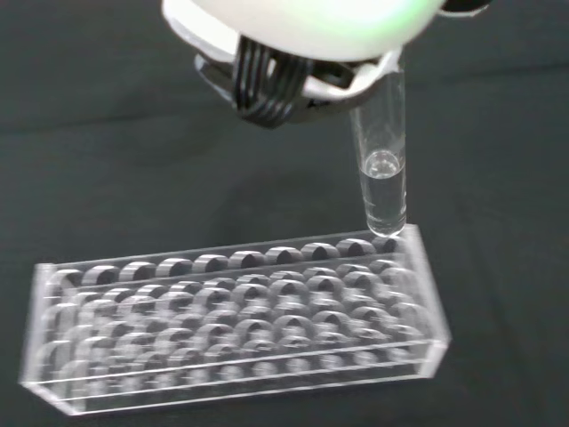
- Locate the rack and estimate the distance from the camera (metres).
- <236, 320>, 0.41 m
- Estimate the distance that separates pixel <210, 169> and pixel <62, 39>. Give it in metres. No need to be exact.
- 0.26 m
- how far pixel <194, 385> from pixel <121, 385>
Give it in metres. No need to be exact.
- 0.05 m
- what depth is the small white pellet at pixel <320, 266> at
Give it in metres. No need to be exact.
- The camera can't see the small white pellet from here.
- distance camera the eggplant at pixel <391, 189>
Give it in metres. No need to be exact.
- I can't tell, because I don't see any eggplant.
